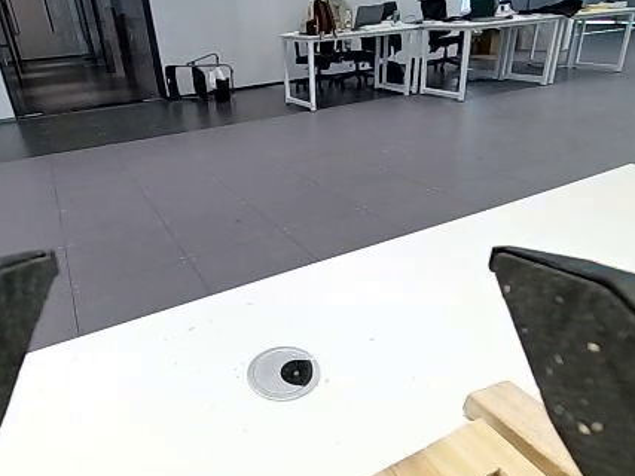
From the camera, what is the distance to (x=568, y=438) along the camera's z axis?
0.074m

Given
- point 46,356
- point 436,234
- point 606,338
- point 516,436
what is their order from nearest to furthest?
1. point 606,338
2. point 516,436
3. point 46,356
4. point 436,234

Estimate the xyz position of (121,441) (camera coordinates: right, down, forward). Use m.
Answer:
(-0.141, 0.146, 0.316)

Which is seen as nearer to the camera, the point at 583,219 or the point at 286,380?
the point at 286,380

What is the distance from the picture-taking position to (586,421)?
7.0cm

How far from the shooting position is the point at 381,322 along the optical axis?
439 mm

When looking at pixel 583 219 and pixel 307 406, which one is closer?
pixel 307 406

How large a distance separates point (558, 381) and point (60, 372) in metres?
0.415

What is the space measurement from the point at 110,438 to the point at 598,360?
0.340 metres

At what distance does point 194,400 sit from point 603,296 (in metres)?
0.340

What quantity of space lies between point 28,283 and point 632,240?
66.0 cm

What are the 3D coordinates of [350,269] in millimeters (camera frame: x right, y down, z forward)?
(38, 38, 529)

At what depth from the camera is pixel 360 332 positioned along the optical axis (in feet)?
1.396

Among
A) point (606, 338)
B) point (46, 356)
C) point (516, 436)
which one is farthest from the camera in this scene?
point (46, 356)

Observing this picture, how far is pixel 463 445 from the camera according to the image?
0.277 m

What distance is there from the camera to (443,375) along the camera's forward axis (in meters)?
0.370

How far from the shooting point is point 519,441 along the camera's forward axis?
11.20 inches

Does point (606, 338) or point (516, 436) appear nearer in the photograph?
point (606, 338)

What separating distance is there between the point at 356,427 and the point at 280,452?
2.26 inches

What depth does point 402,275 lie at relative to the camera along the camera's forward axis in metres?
0.514

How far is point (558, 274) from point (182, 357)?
374 mm

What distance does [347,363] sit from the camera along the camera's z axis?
0.386m

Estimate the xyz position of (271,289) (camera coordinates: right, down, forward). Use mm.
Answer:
(-52, 57, 496)
